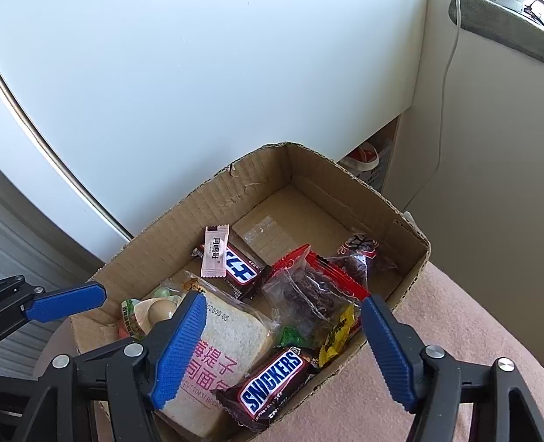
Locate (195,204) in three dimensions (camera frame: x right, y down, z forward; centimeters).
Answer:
(-6.6, -1.5, 22.7)

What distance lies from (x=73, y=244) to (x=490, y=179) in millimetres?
803

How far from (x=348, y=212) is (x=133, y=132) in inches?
7.96

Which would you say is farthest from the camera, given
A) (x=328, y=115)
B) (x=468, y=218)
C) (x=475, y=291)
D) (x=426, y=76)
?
(x=475, y=291)

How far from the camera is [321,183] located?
243 millimetres

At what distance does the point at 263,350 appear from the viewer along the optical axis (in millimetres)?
164

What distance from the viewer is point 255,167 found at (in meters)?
0.247

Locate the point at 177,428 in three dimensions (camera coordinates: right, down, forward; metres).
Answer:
(-0.069, 0.147, 0.141)

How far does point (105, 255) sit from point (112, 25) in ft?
0.715

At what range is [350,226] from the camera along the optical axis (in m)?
0.239

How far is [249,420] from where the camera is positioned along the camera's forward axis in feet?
0.397

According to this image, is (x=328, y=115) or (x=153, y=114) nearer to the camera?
(x=153, y=114)

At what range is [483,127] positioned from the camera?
0.390m

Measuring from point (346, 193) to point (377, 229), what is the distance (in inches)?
1.57

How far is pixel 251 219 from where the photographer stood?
26.4 cm

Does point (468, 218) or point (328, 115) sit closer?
point (328, 115)

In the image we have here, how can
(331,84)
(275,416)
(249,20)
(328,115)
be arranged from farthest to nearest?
(328,115) → (331,84) → (249,20) → (275,416)

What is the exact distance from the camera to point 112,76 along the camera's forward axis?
0.159 m

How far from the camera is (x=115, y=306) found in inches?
8.54

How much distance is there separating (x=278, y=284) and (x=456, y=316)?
6.24 inches

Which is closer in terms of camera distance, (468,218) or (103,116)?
(103,116)

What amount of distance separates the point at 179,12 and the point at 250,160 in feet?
0.493

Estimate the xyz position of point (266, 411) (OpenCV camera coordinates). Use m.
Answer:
(-0.004, 0.110, 0.128)
